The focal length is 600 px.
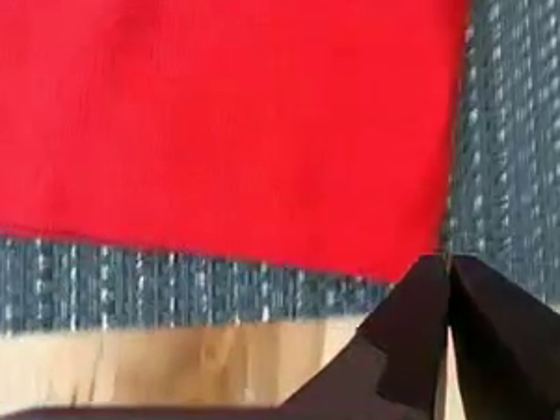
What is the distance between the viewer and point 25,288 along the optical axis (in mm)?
148

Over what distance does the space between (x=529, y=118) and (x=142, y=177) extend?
0.09 metres

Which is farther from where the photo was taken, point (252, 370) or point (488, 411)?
point (252, 370)

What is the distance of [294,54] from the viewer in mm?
142

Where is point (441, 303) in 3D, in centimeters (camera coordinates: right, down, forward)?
(2.3, 1.3, 8.2)

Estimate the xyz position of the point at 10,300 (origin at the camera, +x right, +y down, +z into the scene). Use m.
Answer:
(-0.059, 0.020, 0.149)

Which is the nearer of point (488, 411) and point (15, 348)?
point (488, 411)

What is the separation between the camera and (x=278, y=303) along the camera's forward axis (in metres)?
0.14

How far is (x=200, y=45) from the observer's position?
14.4cm

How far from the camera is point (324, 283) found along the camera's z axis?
0.465 feet

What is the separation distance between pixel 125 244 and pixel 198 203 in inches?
0.73

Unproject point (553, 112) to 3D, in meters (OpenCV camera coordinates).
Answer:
(0.068, -0.024, 0.139)

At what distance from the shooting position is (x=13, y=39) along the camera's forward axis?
14.8 cm

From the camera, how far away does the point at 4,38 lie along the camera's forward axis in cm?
14.9

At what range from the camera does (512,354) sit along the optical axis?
2.64 inches

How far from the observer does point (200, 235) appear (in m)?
0.14

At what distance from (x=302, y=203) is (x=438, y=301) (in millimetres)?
63

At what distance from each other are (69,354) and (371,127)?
85 millimetres

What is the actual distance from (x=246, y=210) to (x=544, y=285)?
7.4 cm
